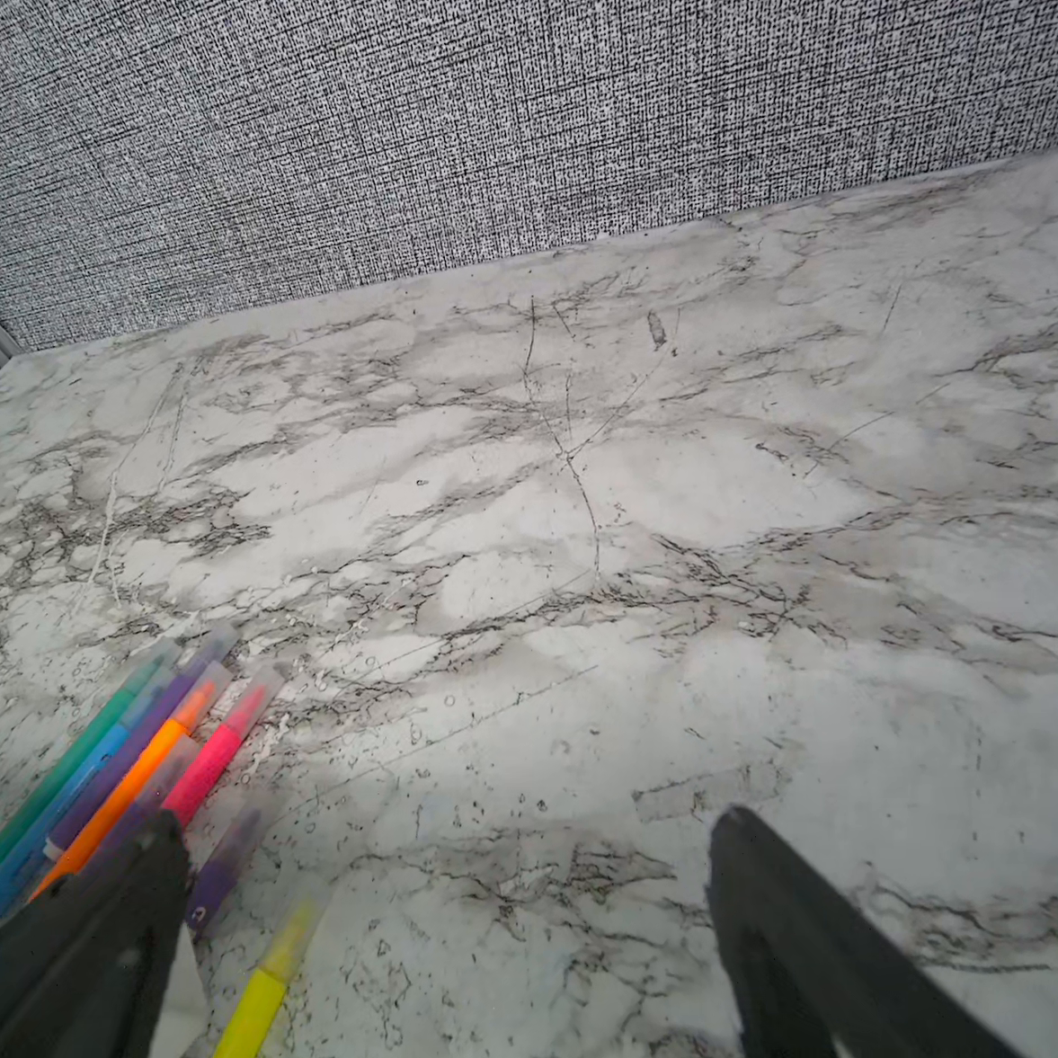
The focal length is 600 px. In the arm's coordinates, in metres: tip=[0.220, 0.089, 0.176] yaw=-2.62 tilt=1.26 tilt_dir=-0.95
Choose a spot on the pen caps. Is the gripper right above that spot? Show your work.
Pen caps: pixel (221, 643)
Going straight down, the gripper lands at: (590, 1021)
Offset right in the picture ≈ -0.194 m
Offset up in the picture ≈ 0.169 m
Picture right, in the arm's axes = (cos(yaw), sin(yaw)) = (cos(-2.62), sin(-2.62)) = (-0.867, -0.498)
Picture up, in the arm's axes = (-sin(yaw), cos(yaw)) = (0.498, -0.867)
Move = offset right × picture right + offset up × picture up = -0.194 × (-0.867, -0.498) + 0.169 × (0.498, -0.867) = (0.252, -0.050) m
Goal = tip + move = (0.220, 0.089) + (0.252, -0.050) = (0.472, 0.039) m
Length of the move = √(0.252² + (-0.050)²) = 0.257 m
Lined up (within 0.02 m)? 0.257 ≥ 0.02, so no
